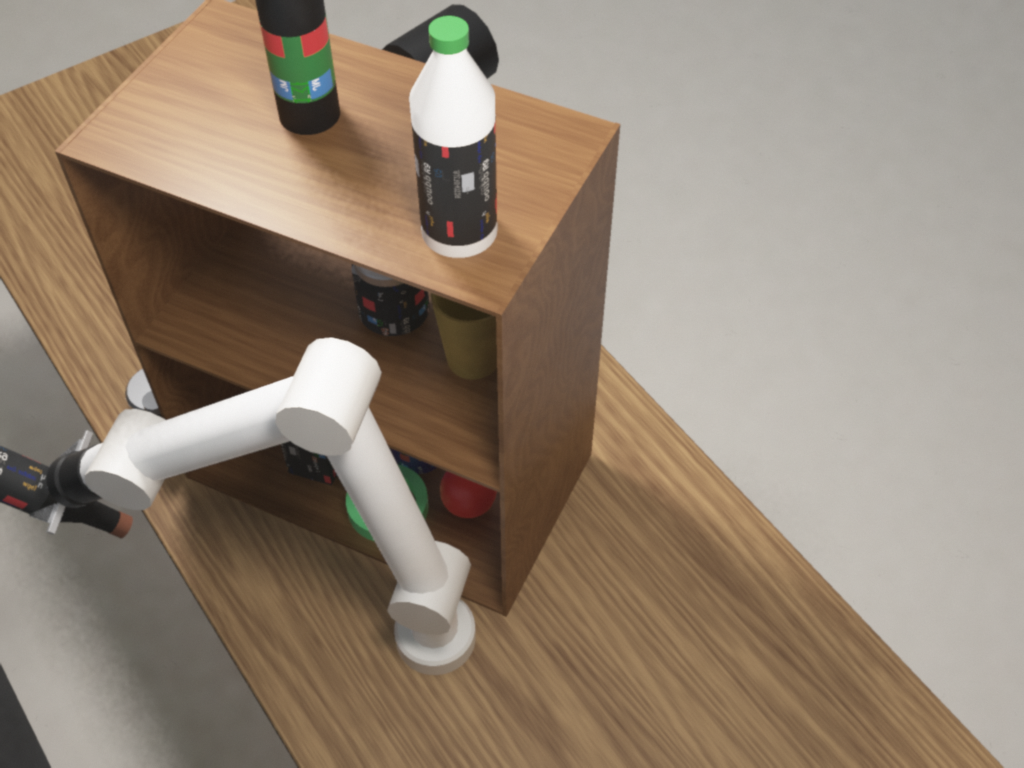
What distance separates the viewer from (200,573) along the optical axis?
5.136 feet

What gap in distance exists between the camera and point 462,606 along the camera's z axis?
1.499 metres

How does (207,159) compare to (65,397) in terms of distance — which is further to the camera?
(65,397)

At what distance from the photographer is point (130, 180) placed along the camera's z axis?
116.0 cm

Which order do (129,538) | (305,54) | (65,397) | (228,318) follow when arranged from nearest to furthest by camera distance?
(305,54), (228,318), (129,538), (65,397)

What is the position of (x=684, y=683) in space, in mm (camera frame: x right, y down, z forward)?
(206, 357, 1476)

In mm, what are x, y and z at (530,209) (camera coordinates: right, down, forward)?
(17, -160, 1132)

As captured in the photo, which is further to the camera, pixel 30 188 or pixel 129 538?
pixel 129 538

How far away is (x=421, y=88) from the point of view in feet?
3.194

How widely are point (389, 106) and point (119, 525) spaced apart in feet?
2.147

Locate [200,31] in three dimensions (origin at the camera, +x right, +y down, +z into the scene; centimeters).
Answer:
(-32.4, -36.6, 128.6)

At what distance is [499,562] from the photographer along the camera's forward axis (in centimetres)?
156.7

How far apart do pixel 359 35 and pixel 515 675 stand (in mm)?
2464

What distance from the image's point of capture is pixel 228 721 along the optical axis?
2.314 metres

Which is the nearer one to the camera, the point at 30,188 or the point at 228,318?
the point at 228,318

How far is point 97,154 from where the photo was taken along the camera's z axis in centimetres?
117.7

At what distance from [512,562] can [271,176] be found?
545 millimetres

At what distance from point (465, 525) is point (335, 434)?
1.697 ft

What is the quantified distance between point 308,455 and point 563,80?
6.763 ft

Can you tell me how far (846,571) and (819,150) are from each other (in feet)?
4.038

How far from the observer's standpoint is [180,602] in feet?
8.070

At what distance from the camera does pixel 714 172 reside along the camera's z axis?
3175 millimetres

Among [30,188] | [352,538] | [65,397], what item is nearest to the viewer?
[352,538]
